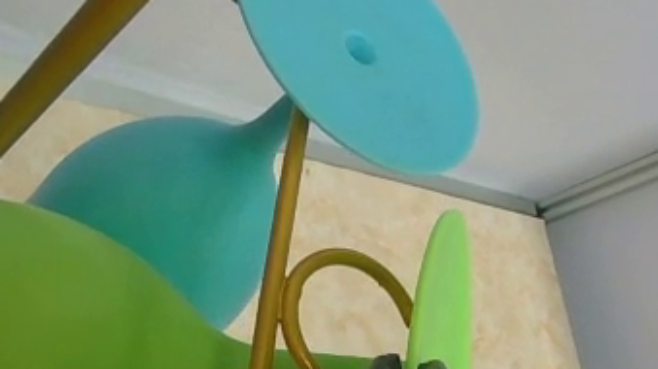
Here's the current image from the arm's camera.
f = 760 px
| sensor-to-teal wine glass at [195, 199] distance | 222 millimetres. |
